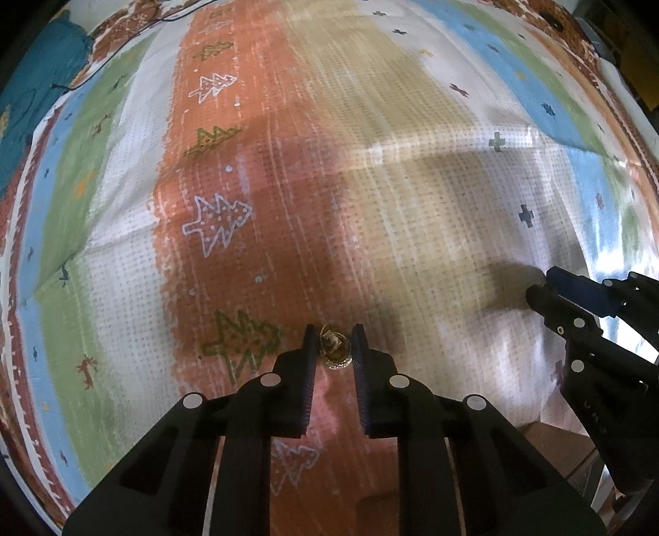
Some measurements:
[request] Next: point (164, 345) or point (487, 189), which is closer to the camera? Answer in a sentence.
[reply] Pretty sure it's point (164, 345).
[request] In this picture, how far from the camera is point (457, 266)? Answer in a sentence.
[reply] I'd estimate 12.7 cm.
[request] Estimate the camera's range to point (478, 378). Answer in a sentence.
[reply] That's 11.7 cm.
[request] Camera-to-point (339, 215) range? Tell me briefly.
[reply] 13.1 cm or so.
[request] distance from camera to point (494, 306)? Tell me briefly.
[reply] Roughly 12.4 cm from the viewpoint.
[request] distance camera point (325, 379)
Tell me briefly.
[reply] Somewhere near 11.6 cm.
